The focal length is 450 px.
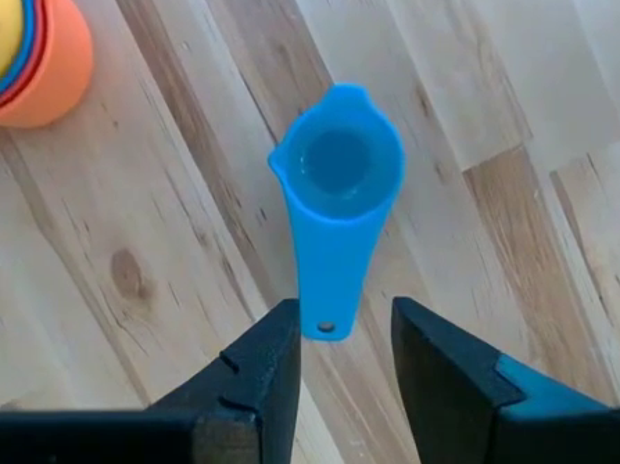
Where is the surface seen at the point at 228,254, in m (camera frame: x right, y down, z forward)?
(-0.047, 0.013, 0.258)

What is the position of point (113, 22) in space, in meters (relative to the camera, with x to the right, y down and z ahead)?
(-0.108, -0.115, 0.246)

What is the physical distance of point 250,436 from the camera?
5.1cm

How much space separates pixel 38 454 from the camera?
3.5 cm

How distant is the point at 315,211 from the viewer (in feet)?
0.750

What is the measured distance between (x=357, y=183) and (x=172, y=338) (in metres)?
0.140

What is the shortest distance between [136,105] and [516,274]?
9.26 inches

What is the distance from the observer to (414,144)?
251 mm

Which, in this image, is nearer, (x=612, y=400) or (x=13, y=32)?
(x=13, y=32)

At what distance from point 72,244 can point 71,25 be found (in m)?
0.117

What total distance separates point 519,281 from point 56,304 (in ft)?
0.886

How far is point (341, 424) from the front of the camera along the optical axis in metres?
0.267

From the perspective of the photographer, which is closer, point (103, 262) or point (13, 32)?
point (13, 32)

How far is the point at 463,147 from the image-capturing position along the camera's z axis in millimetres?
250

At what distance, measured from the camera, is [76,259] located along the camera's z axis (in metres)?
0.259

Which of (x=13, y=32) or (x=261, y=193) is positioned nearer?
(x=13, y=32)

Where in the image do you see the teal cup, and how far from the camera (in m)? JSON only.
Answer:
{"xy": [337, 184], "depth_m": 0.239}

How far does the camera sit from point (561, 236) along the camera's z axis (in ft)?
0.835
